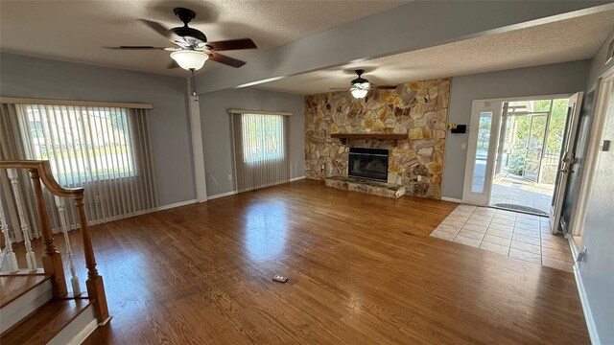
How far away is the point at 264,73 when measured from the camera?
3.31m

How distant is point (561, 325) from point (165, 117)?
5.75 meters

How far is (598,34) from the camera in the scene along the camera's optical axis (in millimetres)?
2607

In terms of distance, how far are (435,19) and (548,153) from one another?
6.95 metres

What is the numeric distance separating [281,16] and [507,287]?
3.31 meters

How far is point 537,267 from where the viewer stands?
2.68m

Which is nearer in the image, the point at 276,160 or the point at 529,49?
the point at 529,49

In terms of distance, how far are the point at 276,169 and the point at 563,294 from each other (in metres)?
5.55

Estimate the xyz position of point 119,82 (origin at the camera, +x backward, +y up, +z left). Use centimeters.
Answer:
(-402, 145, 304)

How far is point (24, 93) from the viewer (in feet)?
10.9

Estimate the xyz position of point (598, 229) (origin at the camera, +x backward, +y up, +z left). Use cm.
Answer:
(-205, -47, -240)

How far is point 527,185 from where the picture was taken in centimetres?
631

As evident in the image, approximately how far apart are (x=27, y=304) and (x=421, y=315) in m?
2.93

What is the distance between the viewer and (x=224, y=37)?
9.18 feet

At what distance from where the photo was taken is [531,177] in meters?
6.81

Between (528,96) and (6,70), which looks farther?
(528,96)

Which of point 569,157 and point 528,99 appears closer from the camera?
point 569,157

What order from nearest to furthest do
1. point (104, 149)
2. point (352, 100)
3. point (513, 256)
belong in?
point (513, 256), point (104, 149), point (352, 100)

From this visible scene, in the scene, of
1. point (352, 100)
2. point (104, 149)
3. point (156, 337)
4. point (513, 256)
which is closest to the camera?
point (156, 337)

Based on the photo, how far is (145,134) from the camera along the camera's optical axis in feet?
14.3

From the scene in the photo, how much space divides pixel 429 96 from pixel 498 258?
337 centimetres

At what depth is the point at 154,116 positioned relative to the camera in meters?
4.46

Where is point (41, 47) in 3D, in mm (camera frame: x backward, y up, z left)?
(-2982, 1505, 3189)
